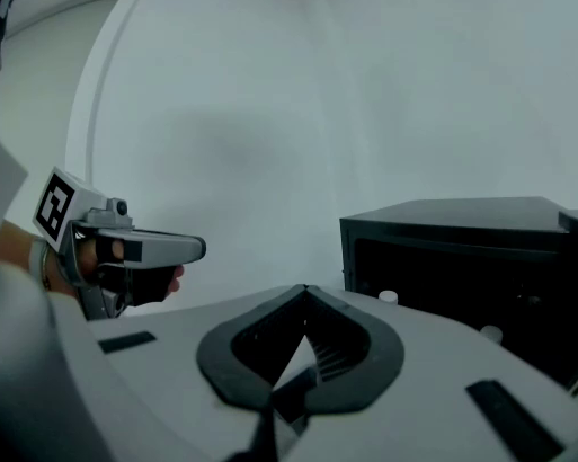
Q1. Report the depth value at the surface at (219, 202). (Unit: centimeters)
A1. 54.4 centimeters

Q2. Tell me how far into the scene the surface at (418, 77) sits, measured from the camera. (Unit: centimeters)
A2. 29.8 centimeters

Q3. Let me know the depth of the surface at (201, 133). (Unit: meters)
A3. 0.479 meters

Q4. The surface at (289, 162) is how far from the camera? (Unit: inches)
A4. 24.6 inches

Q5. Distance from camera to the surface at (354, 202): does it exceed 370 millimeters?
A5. yes

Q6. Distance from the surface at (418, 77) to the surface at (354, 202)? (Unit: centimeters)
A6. 50.2 centimeters

